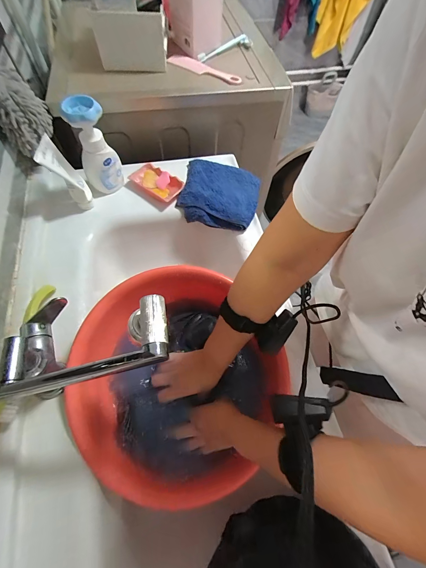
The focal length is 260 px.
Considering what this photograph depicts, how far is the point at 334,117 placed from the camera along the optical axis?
8.92 inches

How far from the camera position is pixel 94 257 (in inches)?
24.67

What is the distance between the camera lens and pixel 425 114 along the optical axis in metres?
0.16

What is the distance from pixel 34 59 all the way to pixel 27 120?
0.44 metres

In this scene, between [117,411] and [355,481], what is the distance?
14.84 inches

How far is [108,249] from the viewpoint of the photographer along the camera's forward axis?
0.63 m

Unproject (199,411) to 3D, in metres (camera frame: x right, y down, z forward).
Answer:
(-0.023, 0.220, 0.454)

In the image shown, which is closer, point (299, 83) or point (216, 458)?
point (216, 458)

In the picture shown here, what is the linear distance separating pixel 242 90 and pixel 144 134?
0.27 m

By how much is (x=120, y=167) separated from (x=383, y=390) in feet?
2.20

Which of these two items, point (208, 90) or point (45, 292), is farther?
point (208, 90)

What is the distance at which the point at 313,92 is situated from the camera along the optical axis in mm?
2102

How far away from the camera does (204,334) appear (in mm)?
510

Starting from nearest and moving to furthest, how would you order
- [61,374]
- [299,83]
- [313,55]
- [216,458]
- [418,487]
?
[418,487] → [61,374] → [216,458] → [313,55] → [299,83]

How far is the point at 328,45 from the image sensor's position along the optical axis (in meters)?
1.81

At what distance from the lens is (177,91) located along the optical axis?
2.105ft

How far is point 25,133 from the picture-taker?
20.44 inches

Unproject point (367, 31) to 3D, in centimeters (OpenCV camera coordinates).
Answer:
(109.8, -179.9, 188.2)

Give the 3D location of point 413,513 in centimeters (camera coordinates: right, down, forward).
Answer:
(15.4, 17.7, 20.4)

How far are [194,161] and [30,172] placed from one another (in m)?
0.38

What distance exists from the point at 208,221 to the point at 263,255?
32.6cm

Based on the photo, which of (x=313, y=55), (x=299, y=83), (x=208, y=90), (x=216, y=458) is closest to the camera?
(x=216, y=458)
